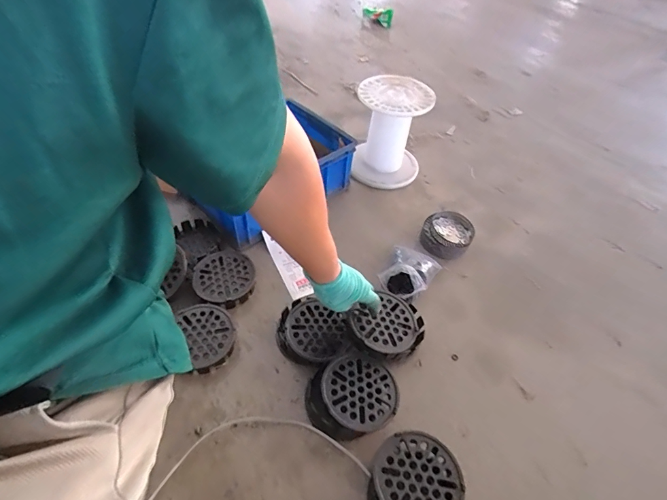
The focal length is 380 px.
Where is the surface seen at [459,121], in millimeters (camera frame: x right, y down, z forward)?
(425, -435, 1324)

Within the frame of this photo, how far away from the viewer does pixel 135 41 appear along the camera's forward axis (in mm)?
172

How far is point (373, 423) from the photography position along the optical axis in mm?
628

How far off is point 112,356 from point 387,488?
1.517 ft

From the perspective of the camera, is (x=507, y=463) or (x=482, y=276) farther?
(x=482, y=276)

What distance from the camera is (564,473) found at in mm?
651

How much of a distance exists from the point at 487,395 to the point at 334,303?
0.359 metres

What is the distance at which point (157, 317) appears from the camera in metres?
0.351

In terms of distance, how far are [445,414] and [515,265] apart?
41.3 centimetres

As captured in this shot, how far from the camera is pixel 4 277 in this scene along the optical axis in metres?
0.178

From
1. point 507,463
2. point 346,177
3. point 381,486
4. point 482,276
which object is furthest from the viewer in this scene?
point 346,177

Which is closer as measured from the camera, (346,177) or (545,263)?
(545,263)

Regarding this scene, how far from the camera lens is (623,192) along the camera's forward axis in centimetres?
110.1

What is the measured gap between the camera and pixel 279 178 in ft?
1.285

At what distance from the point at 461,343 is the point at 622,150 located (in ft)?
2.938

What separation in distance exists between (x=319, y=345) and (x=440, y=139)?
0.851 metres

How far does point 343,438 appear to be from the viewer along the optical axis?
0.645 meters

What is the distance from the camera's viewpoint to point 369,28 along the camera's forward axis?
184.3cm

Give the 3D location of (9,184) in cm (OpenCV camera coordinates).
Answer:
(-14.0, -2.8, 16.0)

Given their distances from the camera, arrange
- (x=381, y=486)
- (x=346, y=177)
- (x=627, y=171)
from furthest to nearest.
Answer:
(x=627, y=171) > (x=346, y=177) > (x=381, y=486)

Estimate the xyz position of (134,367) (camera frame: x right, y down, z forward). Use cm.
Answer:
(-16.3, 9.6, 30.8)

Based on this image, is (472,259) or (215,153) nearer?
(215,153)

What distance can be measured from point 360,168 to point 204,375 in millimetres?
685
